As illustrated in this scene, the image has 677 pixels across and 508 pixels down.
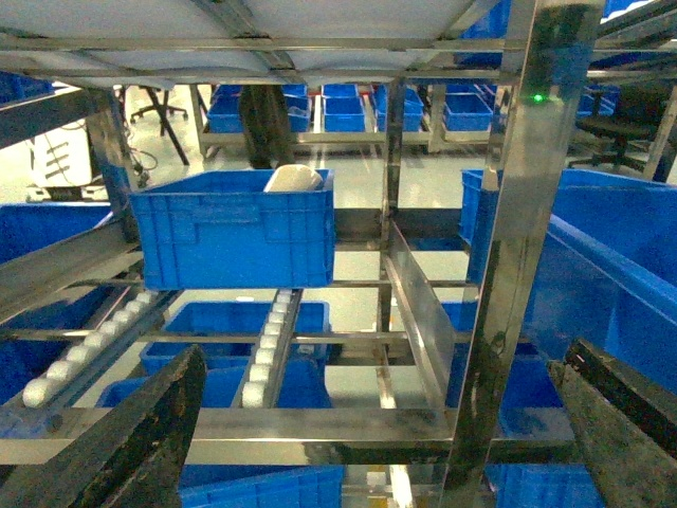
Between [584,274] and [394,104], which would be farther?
[394,104]

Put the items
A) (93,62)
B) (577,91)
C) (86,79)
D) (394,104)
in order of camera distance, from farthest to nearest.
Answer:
1. (394,104)
2. (86,79)
3. (93,62)
4. (577,91)

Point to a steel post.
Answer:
(518, 245)

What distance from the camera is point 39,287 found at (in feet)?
2.465

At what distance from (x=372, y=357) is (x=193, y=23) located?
108.6 centimetres

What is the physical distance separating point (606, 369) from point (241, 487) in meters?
0.646

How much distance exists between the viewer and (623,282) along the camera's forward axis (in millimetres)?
330

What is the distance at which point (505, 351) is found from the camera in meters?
0.343

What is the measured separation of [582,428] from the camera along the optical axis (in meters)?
0.095

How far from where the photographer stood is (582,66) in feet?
0.783

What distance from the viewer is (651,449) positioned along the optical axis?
75 millimetres

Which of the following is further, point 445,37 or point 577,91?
point 445,37

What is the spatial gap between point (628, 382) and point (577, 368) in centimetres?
1.6

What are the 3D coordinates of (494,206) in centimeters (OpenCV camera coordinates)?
(9.7, -3.8, 28.6)

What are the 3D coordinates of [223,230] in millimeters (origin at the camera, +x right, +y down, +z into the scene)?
(-196, -52, 668)

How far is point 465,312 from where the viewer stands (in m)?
0.357

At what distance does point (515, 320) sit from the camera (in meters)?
0.329

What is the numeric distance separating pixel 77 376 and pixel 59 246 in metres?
0.420
